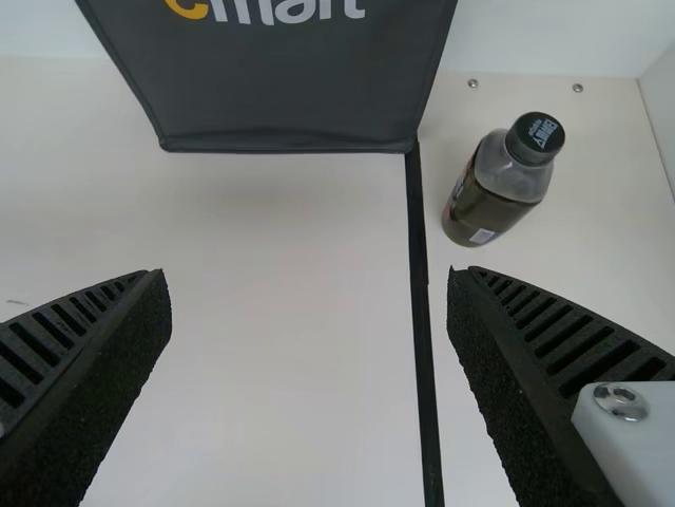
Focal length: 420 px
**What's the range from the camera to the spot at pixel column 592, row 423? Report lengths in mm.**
60 millimetres.

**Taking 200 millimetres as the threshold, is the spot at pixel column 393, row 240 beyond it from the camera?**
Yes.

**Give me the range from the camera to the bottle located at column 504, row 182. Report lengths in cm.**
33.5 centimetres.

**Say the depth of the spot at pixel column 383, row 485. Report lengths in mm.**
367 millimetres.

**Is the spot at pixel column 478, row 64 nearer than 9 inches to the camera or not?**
No.

